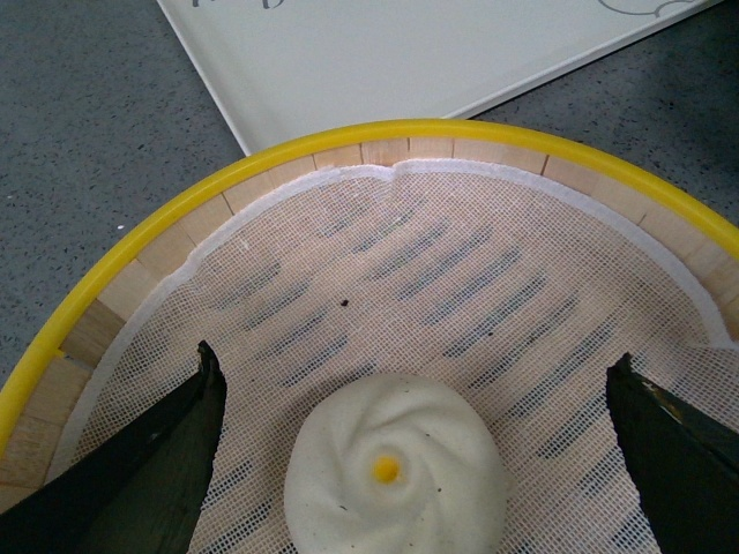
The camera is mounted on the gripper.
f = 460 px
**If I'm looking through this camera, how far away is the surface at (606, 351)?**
About 0.150 m.

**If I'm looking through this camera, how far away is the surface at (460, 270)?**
About 0.171 m.

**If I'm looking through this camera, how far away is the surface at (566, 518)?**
About 0.125 m.

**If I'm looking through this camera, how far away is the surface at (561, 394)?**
About 0.144 m.

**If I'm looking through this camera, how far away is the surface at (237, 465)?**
About 0.143 m.

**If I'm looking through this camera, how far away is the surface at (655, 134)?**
About 0.233 m.

